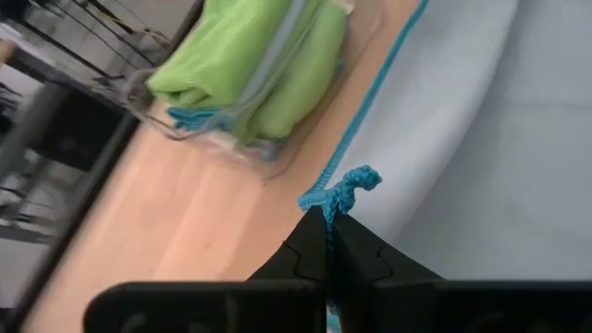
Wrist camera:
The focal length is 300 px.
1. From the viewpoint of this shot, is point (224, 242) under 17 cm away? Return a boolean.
false
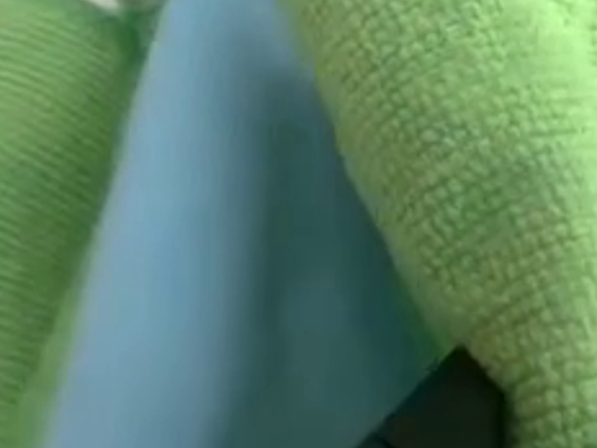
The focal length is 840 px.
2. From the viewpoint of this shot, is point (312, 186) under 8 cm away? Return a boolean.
false
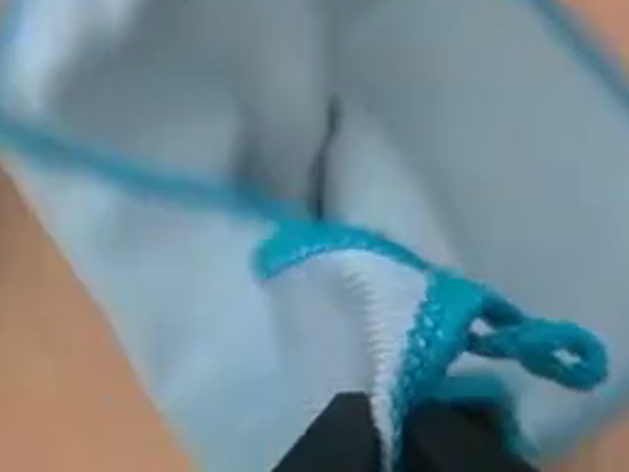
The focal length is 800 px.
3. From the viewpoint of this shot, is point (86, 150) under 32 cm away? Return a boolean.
true
